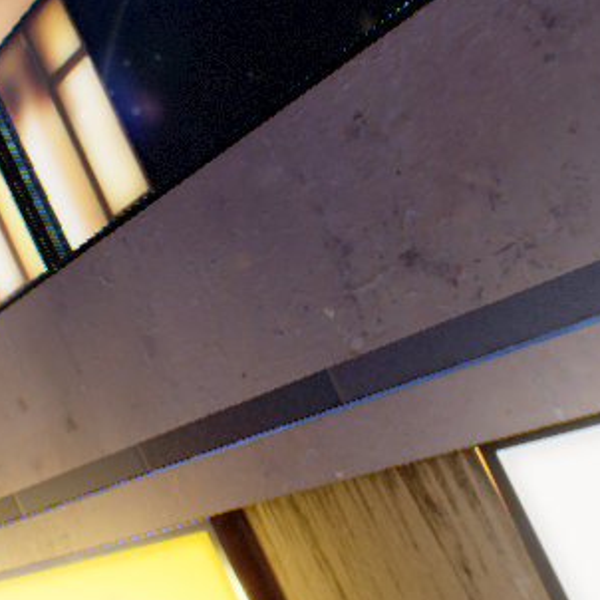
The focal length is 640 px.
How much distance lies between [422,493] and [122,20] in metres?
2.88

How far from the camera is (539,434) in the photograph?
2.20 meters

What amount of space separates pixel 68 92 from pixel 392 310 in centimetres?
262

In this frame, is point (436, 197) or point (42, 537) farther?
point (42, 537)

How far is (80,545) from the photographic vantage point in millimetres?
3775

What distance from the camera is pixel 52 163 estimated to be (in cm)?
402

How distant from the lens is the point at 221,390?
9.30 feet

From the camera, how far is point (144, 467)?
3275 mm

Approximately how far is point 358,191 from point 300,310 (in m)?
0.54

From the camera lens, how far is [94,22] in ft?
11.7

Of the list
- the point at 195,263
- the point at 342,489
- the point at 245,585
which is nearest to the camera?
the point at 195,263

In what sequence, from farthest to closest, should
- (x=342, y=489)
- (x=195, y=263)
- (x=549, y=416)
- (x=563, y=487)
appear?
(x=342, y=489)
(x=195, y=263)
(x=563, y=487)
(x=549, y=416)

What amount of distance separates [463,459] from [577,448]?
21.3 inches

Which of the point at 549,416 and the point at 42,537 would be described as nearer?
the point at 549,416

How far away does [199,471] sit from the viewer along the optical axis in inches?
120

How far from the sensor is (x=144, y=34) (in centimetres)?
339

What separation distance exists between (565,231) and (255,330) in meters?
1.29

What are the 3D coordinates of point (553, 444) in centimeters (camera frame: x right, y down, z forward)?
(87, 48, 218)

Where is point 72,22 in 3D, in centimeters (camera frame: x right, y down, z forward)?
(-132, -163, 366)

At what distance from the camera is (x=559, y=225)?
6.08ft

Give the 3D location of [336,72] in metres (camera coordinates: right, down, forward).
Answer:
(0.13, -0.79, 2.11)

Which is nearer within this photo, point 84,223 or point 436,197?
point 436,197

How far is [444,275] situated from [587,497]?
900mm
